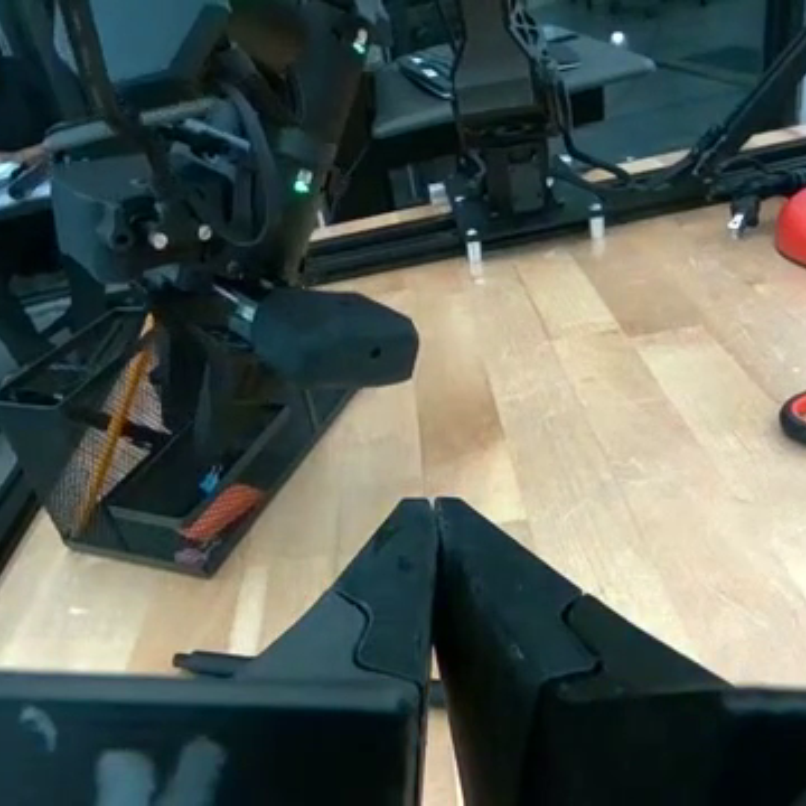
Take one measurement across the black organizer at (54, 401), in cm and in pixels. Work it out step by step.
Physical span ≈ 15.1 cm
Opposite edges: (3, 386), (273, 493)
Span in pixels = √((273 − 3)² + (493 − 386)²) = 290 px
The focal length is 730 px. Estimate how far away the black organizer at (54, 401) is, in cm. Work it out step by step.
Distance = focal length × physical span / span in pixels = 730 × 15.1 / 290 = 38.0 cm
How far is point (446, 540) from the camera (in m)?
0.089
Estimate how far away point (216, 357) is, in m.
0.320
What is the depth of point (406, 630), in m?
0.066
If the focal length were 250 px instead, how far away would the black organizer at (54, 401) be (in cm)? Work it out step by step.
Distance = focal length × physical span / span in pixels = 250 × 15.1 / 290 = 13.0 cm
